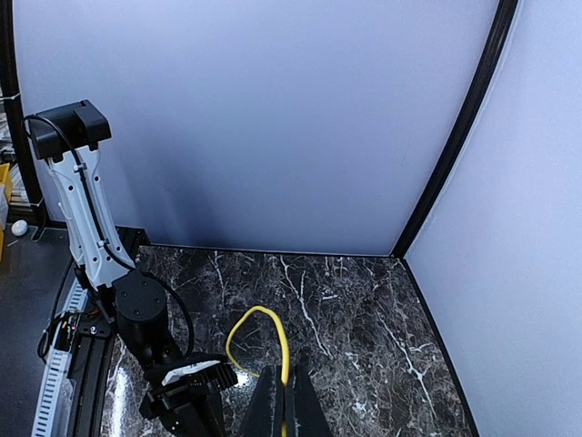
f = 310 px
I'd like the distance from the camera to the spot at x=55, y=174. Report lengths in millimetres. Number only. 292
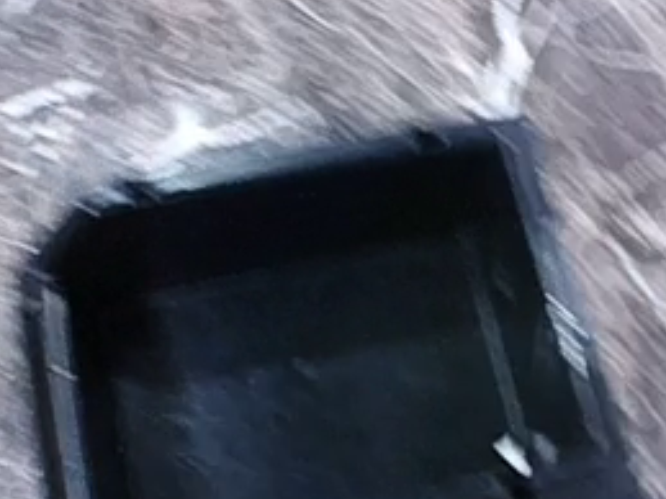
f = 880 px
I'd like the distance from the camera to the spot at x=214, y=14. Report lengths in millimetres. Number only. 383
